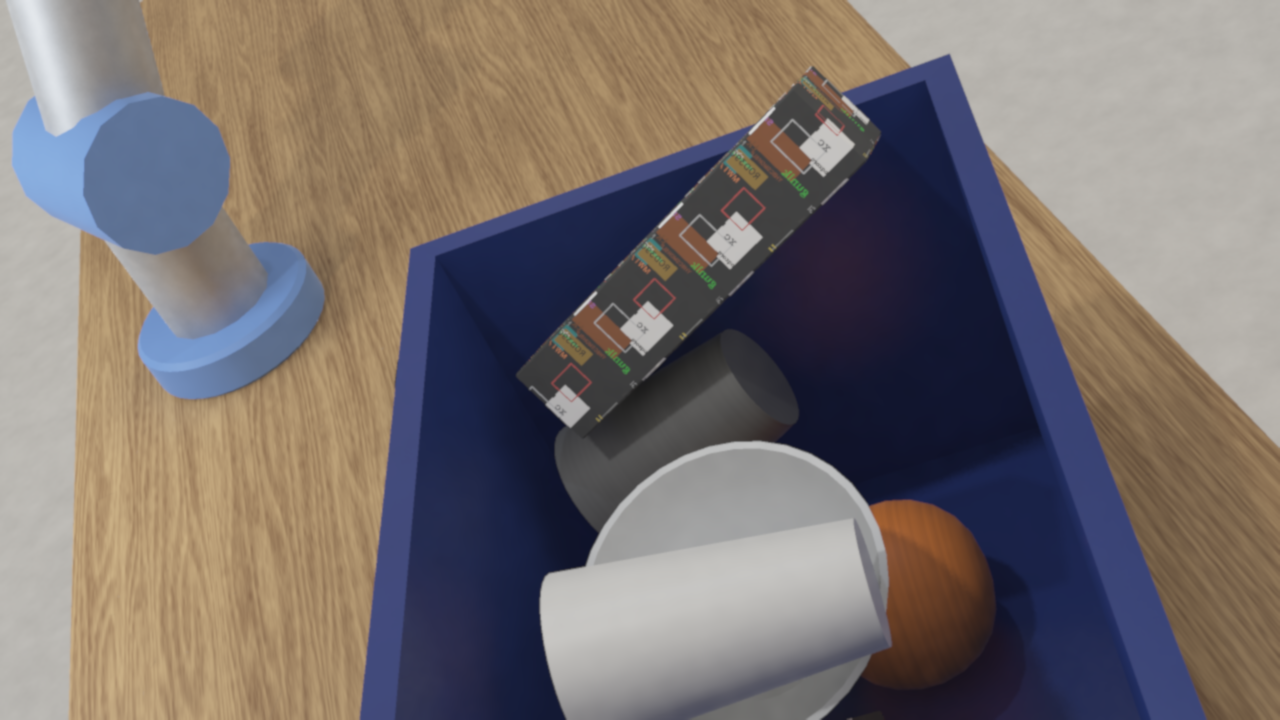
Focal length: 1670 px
Estimate depth: the cup at 676,421. (Unit: centimetres) Leave out the unit.
Answer:
74.0
Estimate depth: pixel 1012,558. (Unit: centimetres) Leave out the unit.
Answer:
79.1
Estimate depth: the box at 702,251. (Unit: centimetres) Leave out the unit.
Answer:
69.0
Estimate depth: pixel 279,57. (Unit: centimetres) Leave out the unit.
Answer:
155.9
Estimate depth: pixel 551,14. (Unit: centimetres) Leave out the unit.
Answer:
140.8
